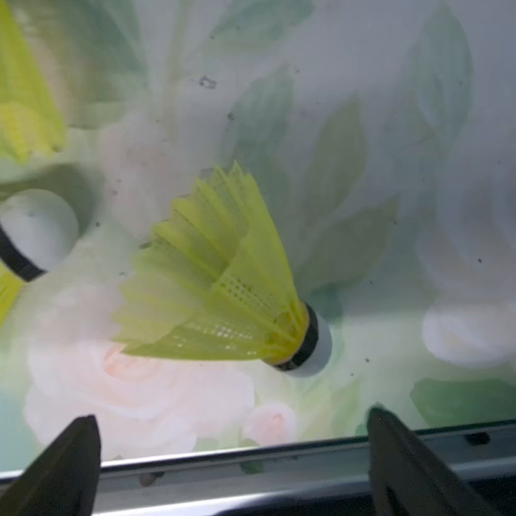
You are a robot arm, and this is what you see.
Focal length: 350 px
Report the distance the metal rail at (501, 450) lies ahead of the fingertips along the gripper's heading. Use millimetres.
around 45 mm
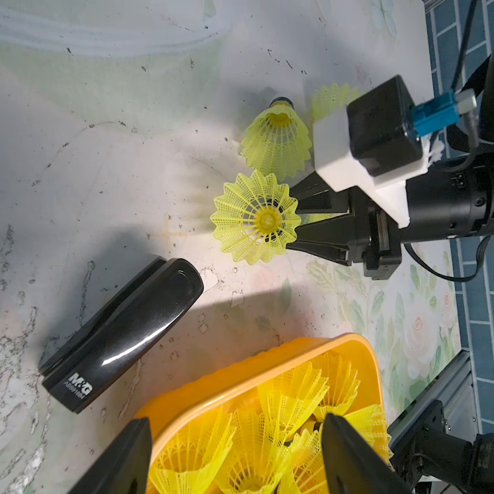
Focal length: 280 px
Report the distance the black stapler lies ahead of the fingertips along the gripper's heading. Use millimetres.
around 64 mm
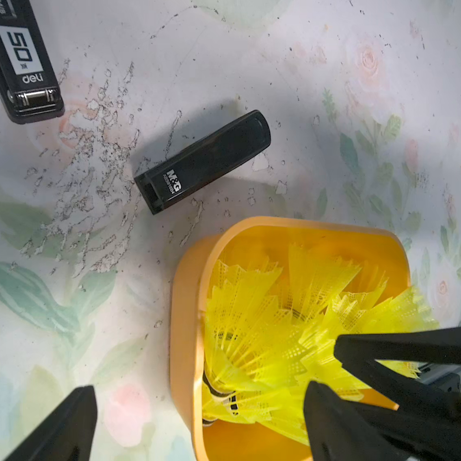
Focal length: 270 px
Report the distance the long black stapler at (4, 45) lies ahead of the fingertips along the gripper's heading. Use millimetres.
around 97 mm
